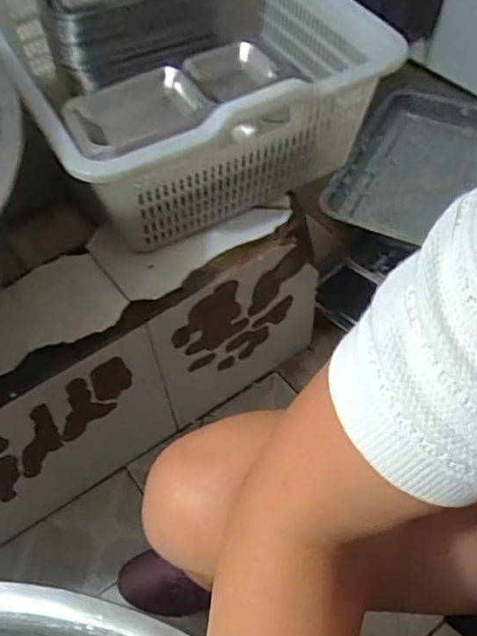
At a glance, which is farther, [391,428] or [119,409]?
[119,409]

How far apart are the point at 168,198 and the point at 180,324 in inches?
5.89

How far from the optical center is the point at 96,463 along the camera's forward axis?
2.571ft

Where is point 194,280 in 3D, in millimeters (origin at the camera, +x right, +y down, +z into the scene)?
(-53, -43, 676)

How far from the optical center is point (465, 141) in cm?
99.8

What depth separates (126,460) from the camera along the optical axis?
819mm

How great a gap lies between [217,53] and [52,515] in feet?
2.198

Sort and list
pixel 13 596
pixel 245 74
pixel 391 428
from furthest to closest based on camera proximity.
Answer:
pixel 245 74, pixel 13 596, pixel 391 428

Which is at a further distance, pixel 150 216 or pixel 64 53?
pixel 64 53

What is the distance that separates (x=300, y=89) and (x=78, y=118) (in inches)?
10.49

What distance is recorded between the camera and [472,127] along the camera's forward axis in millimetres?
1005

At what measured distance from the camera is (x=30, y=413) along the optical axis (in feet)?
2.001

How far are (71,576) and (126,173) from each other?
53.5cm

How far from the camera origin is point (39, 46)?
84.2 centimetres

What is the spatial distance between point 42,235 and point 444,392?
96.3cm

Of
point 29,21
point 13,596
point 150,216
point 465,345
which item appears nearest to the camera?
point 465,345

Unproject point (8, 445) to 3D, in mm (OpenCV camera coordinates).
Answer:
(-271, 151, 624)

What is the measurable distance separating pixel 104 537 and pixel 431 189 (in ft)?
2.525

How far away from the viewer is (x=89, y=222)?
1056mm

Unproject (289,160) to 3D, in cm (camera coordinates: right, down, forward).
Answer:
(6.0, -18.5, 67.6)

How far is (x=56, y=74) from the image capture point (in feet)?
2.845

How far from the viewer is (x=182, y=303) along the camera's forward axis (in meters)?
0.658

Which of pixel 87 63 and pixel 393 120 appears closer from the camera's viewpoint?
pixel 87 63
